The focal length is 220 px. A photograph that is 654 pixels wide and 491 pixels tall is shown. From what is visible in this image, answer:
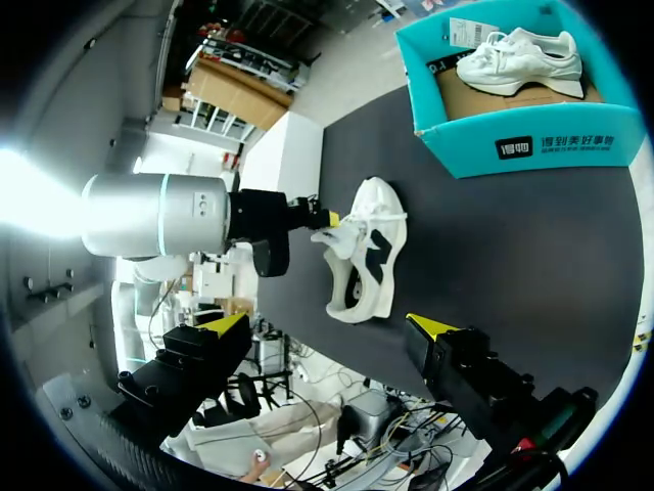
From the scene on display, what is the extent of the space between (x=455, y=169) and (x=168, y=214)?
39.7 cm

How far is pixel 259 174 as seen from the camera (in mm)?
676

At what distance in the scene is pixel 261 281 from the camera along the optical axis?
0.886 metres

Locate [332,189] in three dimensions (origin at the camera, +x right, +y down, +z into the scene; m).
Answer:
(0.014, -0.142, 0.593)

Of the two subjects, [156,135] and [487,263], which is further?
[156,135]

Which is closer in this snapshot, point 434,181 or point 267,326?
point 434,181

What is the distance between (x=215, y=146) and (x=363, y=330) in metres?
5.211

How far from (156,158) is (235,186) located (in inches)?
143.91

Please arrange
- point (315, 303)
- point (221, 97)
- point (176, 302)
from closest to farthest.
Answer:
point (315, 303), point (176, 302), point (221, 97)

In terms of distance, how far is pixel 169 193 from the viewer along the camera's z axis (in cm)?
17.4

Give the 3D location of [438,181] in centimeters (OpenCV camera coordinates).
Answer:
(20.7, -11.0, 35.4)

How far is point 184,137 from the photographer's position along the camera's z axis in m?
3.708

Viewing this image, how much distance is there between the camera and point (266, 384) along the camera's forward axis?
2.069 m

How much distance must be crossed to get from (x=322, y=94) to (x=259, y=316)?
2.811 meters

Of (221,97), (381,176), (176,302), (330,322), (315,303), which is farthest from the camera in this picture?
(221,97)

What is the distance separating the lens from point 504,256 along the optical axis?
0.250 metres

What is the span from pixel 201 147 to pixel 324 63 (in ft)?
10.840

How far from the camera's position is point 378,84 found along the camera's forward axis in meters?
1.542

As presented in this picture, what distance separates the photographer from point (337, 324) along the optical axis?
1.665ft

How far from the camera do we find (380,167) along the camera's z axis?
1.537ft

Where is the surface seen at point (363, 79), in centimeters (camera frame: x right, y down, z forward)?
(35.8, -161.5, 170.8)

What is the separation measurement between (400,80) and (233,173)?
1.613 m

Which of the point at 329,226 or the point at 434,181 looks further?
the point at 434,181
